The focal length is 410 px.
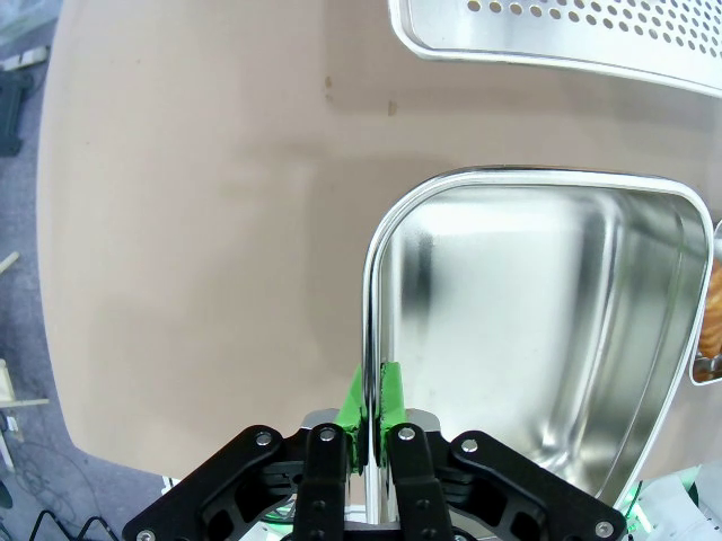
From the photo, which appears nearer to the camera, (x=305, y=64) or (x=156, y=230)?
(x=305, y=64)

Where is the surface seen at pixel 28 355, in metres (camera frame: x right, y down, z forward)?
(-1.421, 0.341, 1.316)

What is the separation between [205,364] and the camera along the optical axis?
0.374 meters

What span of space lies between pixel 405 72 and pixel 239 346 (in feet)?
0.947

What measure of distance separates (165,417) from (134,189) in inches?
9.41

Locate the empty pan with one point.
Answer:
(508,293)

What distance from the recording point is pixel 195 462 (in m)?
0.401

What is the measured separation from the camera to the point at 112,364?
37.6 cm

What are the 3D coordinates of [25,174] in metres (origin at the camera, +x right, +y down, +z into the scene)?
(-1.284, -0.392, 1.153)

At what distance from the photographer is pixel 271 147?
0.332 metres

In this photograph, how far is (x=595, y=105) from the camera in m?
0.320

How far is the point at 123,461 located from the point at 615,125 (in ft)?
2.163

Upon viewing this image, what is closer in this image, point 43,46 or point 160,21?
point 160,21

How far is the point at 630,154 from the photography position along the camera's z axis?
32.9 centimetres

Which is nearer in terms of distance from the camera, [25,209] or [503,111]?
[503,111]

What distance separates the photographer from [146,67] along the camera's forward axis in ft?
1.031

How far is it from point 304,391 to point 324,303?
0.091 metres

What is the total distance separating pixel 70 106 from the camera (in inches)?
12.59
